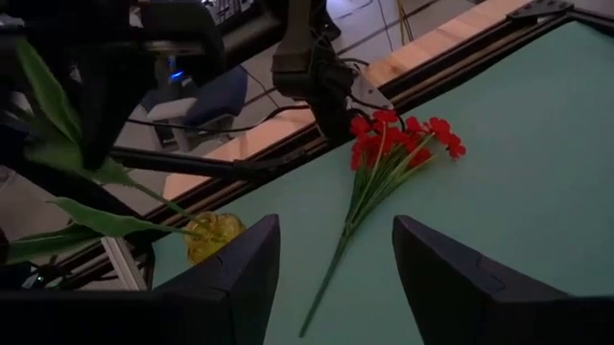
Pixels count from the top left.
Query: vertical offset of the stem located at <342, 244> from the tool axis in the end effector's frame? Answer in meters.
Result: 0.15 m down
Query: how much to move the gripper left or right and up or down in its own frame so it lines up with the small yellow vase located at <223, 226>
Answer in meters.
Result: 0.11 m left / 0.12 m down
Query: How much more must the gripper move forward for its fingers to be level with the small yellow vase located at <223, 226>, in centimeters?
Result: About 21 cm
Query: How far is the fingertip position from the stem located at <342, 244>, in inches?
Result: About 10 in
